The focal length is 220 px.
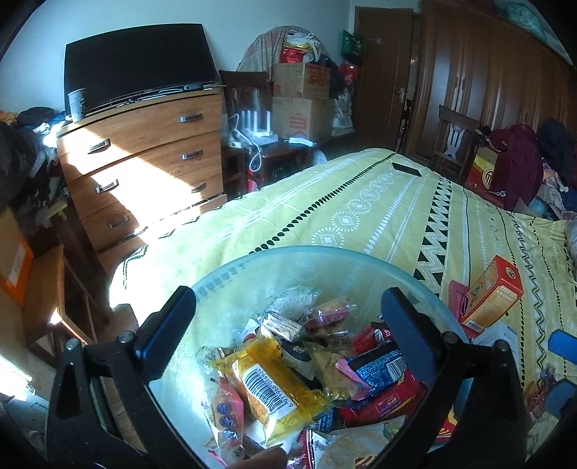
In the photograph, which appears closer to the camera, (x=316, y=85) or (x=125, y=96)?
(x=125, y=96)

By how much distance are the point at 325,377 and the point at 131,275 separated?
38.9 cm

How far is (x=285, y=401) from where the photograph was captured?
131mm

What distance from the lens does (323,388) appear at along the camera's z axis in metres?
0.17

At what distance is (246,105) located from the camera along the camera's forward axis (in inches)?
54.14

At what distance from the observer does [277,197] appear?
60.0 centimetres

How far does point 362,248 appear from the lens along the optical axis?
47.7 centimetres

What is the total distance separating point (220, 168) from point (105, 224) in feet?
2.14

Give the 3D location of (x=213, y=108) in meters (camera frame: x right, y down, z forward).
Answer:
(-0.332, -0.564, 0.879)

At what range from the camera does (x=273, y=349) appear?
0.19 meters

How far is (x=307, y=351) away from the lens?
213mm

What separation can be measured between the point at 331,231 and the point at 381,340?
1.101 ft

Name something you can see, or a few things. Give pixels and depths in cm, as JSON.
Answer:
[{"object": "yellow packet", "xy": [274, 390], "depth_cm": 14.0}]

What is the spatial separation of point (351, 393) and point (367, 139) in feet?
8.72

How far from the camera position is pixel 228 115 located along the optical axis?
1.29 m

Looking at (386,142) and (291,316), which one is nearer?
(291,316)

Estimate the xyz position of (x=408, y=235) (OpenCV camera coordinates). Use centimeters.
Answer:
(33.6, 1.5, 53.3)

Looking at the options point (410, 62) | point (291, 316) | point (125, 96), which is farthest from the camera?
point (410, 62)
